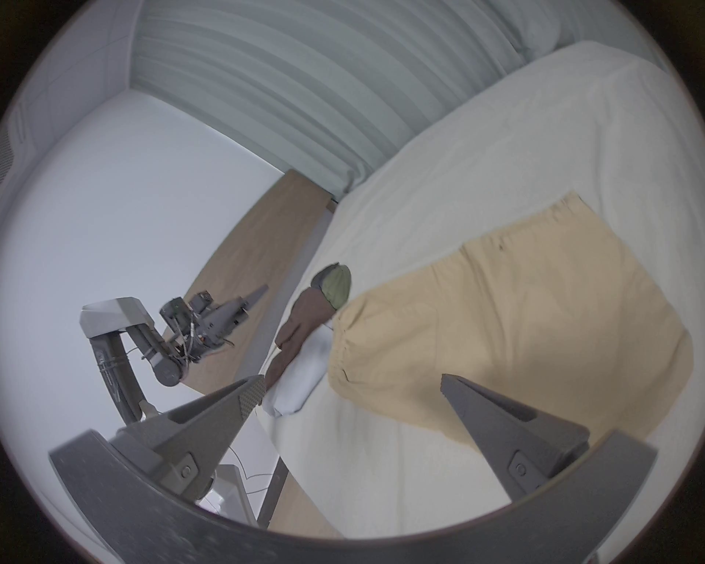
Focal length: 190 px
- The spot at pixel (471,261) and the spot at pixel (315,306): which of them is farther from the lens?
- the spot at pixel (315,306)
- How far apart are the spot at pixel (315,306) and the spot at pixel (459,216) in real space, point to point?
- about 43.5 centimeters
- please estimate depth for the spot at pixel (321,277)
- about 63.3 centimeters
